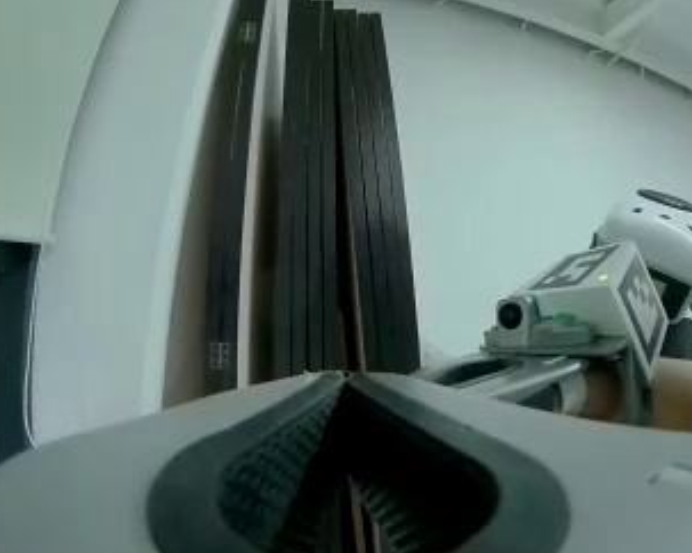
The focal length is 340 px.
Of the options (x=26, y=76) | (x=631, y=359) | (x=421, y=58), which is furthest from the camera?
(x=421, y=58)

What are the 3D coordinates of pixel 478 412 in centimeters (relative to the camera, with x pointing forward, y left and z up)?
(8.3, -3.3, -3.5)

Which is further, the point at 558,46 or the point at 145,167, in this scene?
the point at 558,46

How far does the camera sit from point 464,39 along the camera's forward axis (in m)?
1.62

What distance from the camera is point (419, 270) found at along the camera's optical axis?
156.0 centimetres

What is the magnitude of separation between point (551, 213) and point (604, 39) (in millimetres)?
1365

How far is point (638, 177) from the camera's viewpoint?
176.6 cm

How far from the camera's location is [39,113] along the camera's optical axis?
46.1cm

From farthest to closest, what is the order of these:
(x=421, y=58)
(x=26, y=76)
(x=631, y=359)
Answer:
1. (x=421, y=58)
2. (x=26, y=76)
3. (x=631, y=359)

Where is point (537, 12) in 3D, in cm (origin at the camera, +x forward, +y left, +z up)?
(157.1, -121.5, 156.6)

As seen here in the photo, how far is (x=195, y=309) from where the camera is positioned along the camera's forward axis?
0.61 metres

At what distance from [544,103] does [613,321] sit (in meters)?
2.08

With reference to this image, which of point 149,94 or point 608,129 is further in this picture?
point 608,129

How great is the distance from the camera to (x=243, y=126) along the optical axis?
0.61m

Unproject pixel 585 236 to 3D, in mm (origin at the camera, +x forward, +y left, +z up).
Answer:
(1693, -1329, 177)

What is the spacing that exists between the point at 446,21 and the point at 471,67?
1.091ft

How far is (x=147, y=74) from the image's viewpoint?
0.52 metres

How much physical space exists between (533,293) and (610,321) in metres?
0.06

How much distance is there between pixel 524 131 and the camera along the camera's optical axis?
5.428ft

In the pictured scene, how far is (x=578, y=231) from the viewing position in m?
1.69

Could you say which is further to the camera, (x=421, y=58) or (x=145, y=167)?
(x=421, y=58)

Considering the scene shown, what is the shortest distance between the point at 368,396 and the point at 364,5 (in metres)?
2.10

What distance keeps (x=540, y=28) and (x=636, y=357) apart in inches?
98.09
